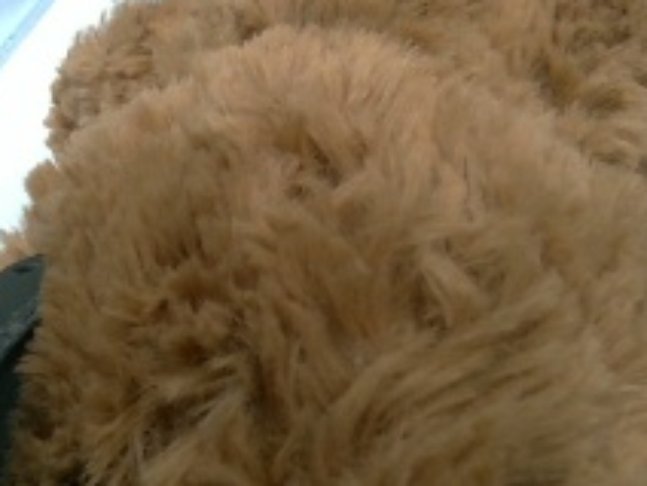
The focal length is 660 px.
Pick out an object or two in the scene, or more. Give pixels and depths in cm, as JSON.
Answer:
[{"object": "brown fur", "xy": [355, 184], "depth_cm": 7.4}]

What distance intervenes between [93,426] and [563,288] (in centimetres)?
5.2

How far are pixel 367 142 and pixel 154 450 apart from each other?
0.136ft

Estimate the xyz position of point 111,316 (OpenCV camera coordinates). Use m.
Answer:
(-0.024, 0.008, 0.072)

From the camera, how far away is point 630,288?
7.6 centimetres

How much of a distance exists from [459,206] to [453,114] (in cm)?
1.4

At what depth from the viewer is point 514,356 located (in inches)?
2.70

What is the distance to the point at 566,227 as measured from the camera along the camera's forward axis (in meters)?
0.075

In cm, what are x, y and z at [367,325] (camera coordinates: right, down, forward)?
(0.4, 0.8, 6.9)

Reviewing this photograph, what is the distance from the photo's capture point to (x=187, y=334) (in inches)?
2.74

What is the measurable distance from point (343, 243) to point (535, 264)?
0.067ft

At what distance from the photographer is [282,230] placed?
72 mm

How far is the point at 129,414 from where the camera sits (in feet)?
0.226

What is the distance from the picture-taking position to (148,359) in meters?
0.070

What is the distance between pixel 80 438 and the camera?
2.73 inches
